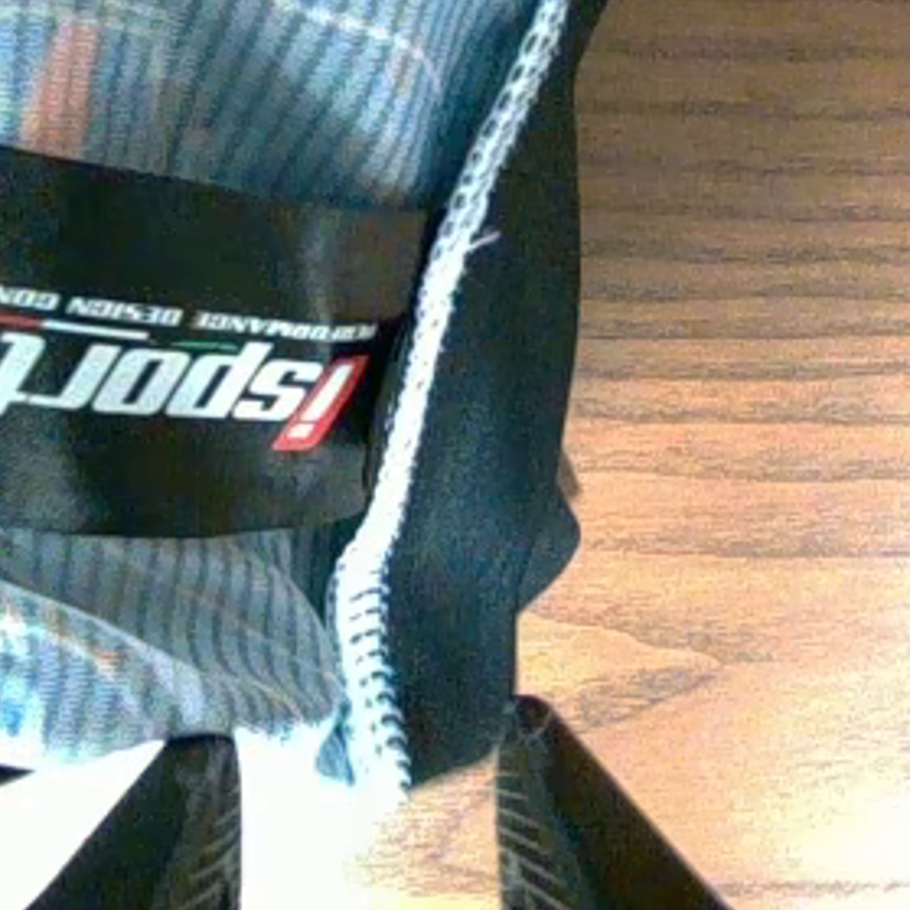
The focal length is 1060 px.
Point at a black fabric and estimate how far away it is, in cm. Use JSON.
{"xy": [79, 340], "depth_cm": 7.6}
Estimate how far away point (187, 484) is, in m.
0.085
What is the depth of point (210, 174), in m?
0.080
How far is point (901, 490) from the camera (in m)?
0.139
